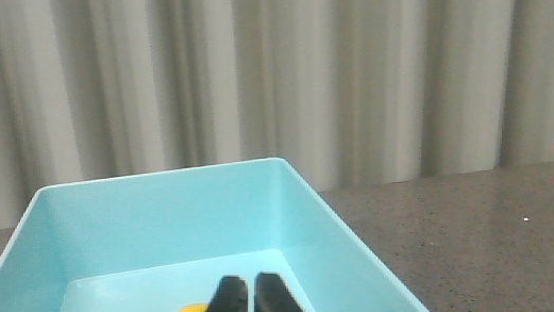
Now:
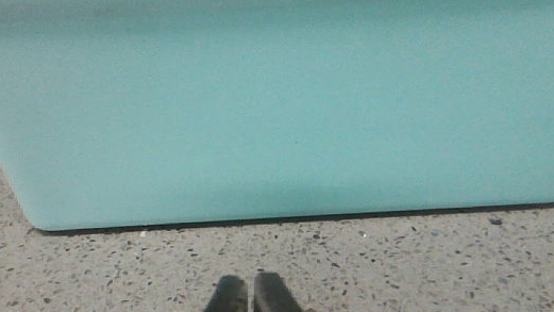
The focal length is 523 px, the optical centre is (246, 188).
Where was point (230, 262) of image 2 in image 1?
out of view
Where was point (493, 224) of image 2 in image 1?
out of view
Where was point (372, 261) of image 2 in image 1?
out of view
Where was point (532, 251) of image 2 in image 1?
out of view
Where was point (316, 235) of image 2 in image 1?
out of view
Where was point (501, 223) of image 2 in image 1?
out of view
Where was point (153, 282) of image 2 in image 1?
out of view
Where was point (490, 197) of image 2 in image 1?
out of view
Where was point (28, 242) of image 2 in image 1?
out of view
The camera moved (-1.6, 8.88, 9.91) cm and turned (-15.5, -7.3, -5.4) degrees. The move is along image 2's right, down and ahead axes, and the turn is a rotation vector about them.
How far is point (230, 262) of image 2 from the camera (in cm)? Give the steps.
Same point in image 1: out of view, so can't triangulate
Depth by eye: about 20.0 cm
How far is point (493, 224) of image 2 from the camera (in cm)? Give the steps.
Same point in image 1: out of view, so can't triangulate
Depth by eye: about 21.1 cm
